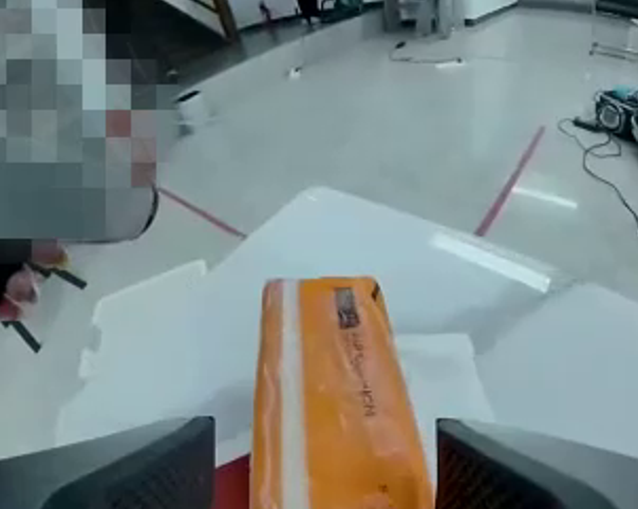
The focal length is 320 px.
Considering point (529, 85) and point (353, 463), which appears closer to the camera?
point (353, 463)

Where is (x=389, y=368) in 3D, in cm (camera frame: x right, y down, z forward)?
(3.2, 5.1, 13.7)

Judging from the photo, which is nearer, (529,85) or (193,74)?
(529,85)

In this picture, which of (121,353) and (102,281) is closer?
(121,353)

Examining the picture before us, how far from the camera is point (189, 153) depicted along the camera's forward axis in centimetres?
201.7

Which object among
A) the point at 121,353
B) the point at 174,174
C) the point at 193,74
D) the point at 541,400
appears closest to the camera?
the point at 541,400

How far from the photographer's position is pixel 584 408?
19.2 cm

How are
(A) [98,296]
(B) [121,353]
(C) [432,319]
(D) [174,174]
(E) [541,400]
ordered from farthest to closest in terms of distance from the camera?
(D) [174,174], (A) [98,296], (B) [121,353], (C) [432,319], (E) [541,400]

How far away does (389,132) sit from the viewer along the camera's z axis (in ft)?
4.922

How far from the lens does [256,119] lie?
6.957ft

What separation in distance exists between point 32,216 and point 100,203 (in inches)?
0.81

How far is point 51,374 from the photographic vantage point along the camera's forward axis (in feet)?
3.049

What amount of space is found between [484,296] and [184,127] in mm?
2573

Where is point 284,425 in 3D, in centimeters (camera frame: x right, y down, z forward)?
(-1.4, 6.7, 11.7)

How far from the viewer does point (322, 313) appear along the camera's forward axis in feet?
0.528

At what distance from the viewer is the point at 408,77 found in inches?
80.98

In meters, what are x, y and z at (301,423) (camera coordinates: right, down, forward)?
(-0.007, 0.066, 0.117)

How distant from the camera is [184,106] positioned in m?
2.137

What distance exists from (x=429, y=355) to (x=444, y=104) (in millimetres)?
1737

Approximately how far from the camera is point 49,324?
3.727 feet

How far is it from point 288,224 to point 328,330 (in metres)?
0.301

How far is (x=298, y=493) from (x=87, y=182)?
0.123m

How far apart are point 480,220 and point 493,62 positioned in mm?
1848
